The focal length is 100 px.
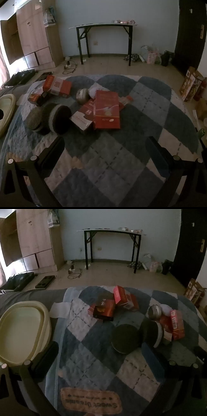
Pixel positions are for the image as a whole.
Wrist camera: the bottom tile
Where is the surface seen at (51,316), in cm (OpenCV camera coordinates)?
(-18.6, 1.6, 31.1)

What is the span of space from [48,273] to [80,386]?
1.989m

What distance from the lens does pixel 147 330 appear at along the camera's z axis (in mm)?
220

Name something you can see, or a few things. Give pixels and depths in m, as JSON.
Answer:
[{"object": "checked quilt", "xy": [85, 336], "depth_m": 0.273}, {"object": "cream oval basin", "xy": [21, 331], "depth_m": 0.265}, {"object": "silver round tin", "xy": [154, 312], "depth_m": 0.291}, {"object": "wooden wardrobe", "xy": [37, 241], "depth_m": 1.053}, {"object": "black folding table", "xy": [86, 248], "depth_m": 1.365}]

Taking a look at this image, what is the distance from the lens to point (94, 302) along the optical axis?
0.352m

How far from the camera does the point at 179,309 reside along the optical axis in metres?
0.338

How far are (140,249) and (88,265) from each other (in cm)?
115.7

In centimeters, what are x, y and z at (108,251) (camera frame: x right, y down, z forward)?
(11.7, -128.1, 175.5)

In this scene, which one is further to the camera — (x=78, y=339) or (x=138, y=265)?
(x=138, y=265)

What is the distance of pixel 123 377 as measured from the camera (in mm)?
204

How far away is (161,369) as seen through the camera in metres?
0.066

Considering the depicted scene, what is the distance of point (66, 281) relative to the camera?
1.381 meters

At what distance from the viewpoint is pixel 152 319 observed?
30.4 centimetres

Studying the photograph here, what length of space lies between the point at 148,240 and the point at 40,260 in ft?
7.138

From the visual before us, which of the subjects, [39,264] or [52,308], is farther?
[39,264]

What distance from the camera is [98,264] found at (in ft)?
5.921

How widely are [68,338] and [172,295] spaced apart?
0.495 m

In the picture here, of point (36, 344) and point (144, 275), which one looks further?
point (144, 275)
